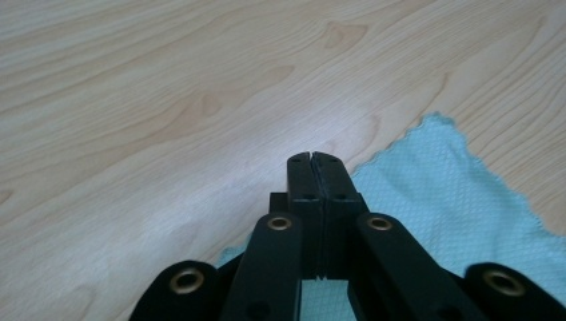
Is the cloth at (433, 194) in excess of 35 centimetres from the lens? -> No
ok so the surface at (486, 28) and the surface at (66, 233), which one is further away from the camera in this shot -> The surface at (486, 28)
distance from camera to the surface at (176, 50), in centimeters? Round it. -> 18 centimetres
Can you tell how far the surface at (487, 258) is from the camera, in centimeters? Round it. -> 14 centimetres
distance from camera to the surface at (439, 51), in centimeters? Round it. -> 20 centimetres
